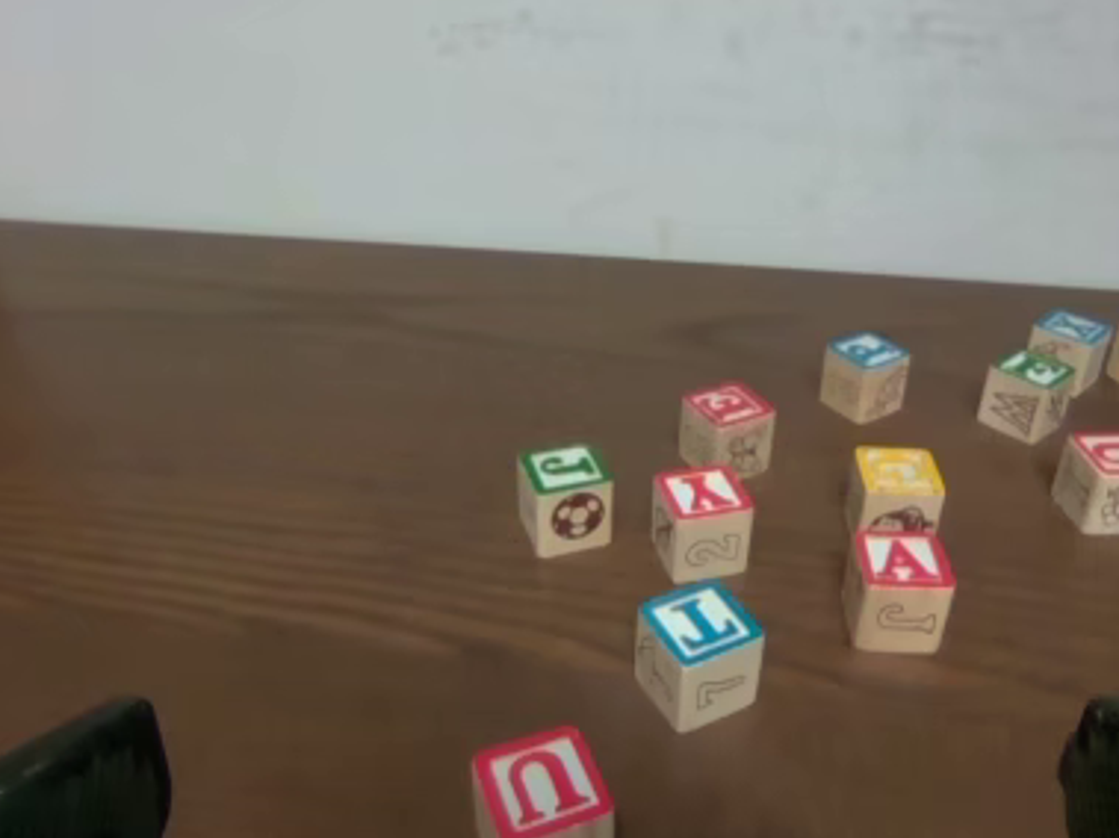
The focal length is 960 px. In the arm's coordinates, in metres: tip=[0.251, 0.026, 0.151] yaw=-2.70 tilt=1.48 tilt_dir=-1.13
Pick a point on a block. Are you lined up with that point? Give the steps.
Block: pixel (538, 795)
Where the gripper would land, going straight down: below the picture
Offset right in the picture ≈ -0.014 m
Offset up in the picture ≈ 0.095 m
Picture right, in the arm's axes = (cos(yaw), sin(yaw)) = (cos(-2.70), sin(-2.70)) = (-0.904, -0.427)
Picture up, in the arm's axes = (-sin(yaw), cos(yaw)) = (0.427, -0.904)
Move = offset right × picture right + offset up × picture up = -0.014 × (-0.904, -0.427) + 0.095 × (0.427, -0.904) = (0.053, -0.080) m
Target = tip + move = (0.251, 0.026) + (0.053, -0.080) = (0.304, -0.054) m
Distance to move = √(0.053² + (-0.080)²) = 0.096 m
Lined up (within 0.02 m)? 0.096 ≥ 0.02, so no
